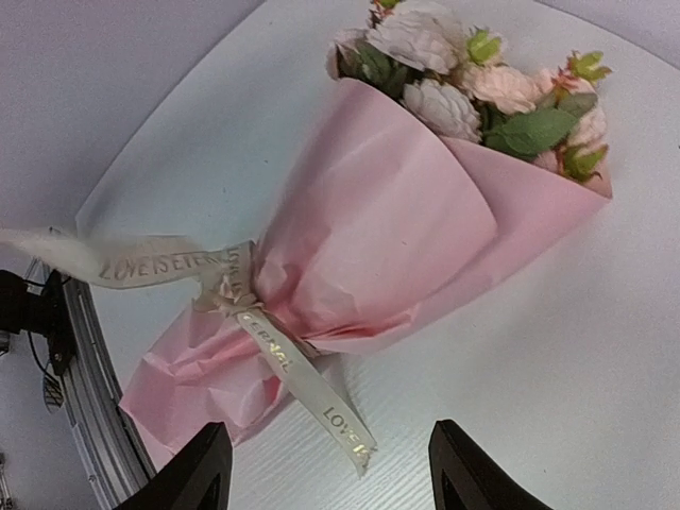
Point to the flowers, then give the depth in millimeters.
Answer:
(468, 74), 231 millimeters

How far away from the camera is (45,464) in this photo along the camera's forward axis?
357 mm

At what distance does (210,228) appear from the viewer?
15.45 inches

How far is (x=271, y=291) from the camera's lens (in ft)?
0.899

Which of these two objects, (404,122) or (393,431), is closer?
(404,122)

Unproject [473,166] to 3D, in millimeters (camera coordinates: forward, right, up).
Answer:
(207, 86, 54)

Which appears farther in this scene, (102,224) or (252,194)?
(102,224)

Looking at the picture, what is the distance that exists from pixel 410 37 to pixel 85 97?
560 millimetres

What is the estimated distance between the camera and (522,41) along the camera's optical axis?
1.004 feet

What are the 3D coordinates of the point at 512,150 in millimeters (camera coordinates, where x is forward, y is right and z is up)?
(227, 126, 73)

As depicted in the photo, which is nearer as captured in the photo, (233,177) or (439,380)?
(439,380)

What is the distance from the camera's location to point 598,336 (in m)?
0.207

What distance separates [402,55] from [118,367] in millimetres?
461

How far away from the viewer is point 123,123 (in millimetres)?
570

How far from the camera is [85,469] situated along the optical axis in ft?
1.182

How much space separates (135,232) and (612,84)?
59.9 cm

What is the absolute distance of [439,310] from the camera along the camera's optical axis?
0.850 ft

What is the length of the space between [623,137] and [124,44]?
0.699 meters
